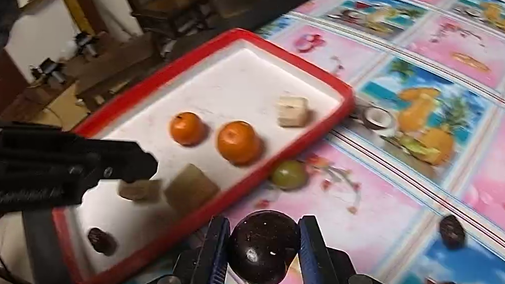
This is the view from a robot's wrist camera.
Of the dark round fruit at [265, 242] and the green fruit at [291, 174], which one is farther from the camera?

The green fruit is the farther one.

